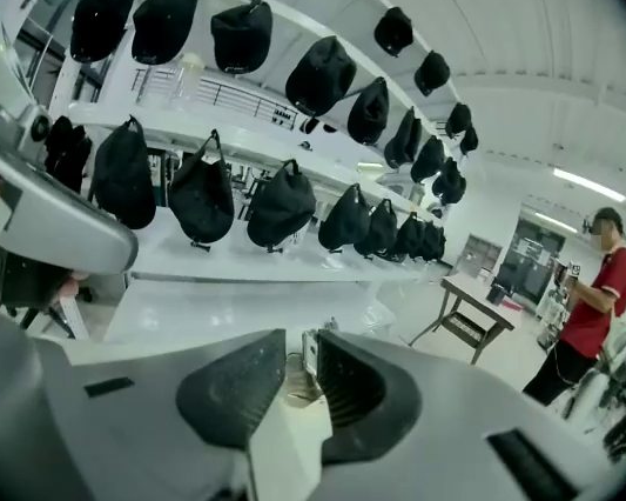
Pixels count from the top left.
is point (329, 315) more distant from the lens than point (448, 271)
nope
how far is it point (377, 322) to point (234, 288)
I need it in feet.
About 3.7 feet.
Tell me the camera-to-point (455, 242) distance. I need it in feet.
Somewhere near 12.4 feet.
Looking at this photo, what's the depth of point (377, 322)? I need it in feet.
Its depth is about 4.4 feet.
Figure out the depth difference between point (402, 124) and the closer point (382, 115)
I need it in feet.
Depth difference is 0.4 feet.
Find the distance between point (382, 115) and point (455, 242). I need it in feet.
15.3 feet
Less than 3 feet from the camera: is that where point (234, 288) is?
nope
